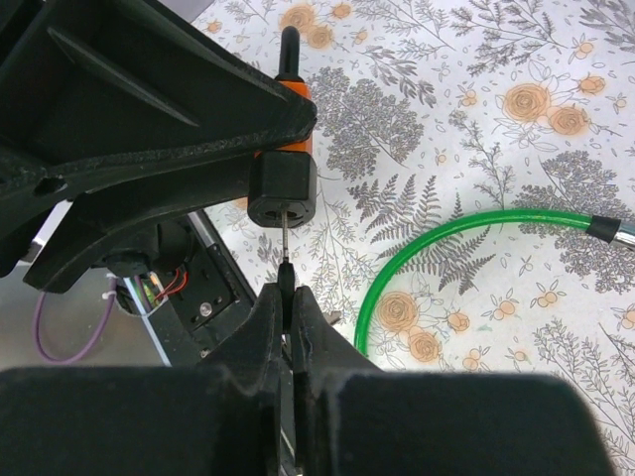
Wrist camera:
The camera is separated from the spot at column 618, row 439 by 14 in.
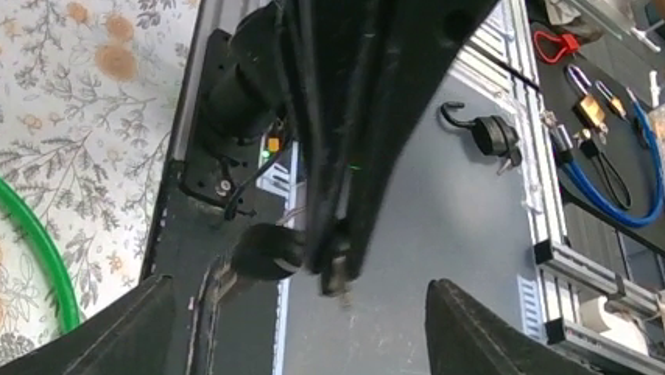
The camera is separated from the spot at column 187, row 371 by 20 in.
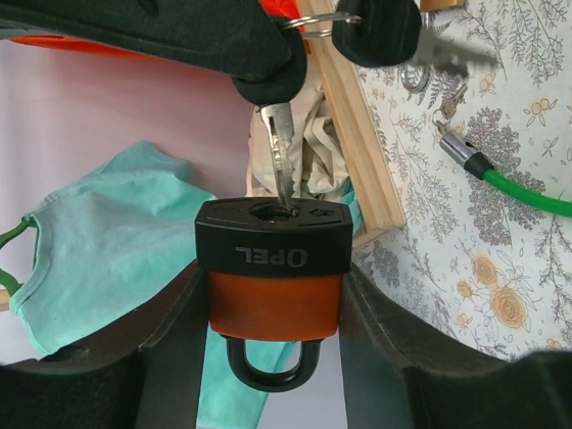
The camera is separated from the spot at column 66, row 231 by 22 in.
